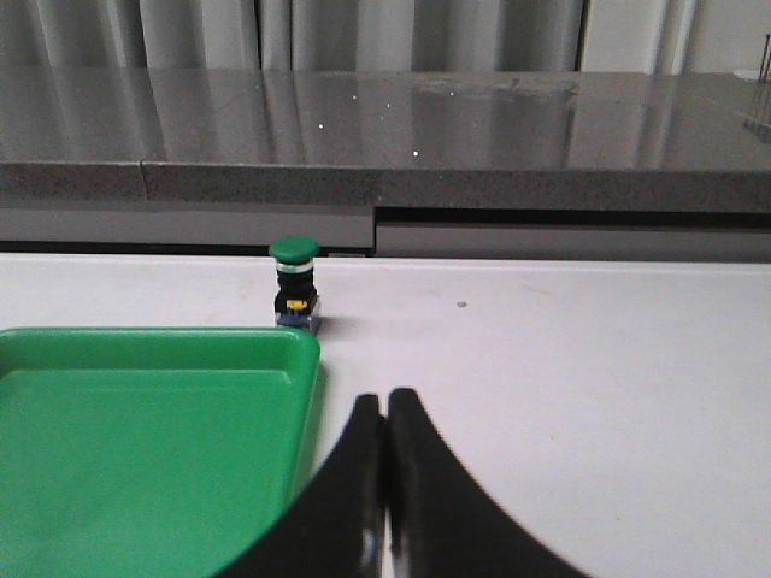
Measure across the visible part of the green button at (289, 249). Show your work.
Physical size ≈ 3.6 cm
Edge pixels: (270, 249), (318, 249)
Size in the image = 318 − 270 = 48 px
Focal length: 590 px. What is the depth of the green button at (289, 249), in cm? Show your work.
Depth = focal length × physical size / size in the image = 590 × 3.6 / 48 = 44.2 cm
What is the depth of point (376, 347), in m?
0.466
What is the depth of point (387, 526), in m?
0.104
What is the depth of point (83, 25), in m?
1.161
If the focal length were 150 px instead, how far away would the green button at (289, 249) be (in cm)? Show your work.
Depth = focal length × physical size / size in the image = 150 × 3.6 / 48 = 11.2 cm
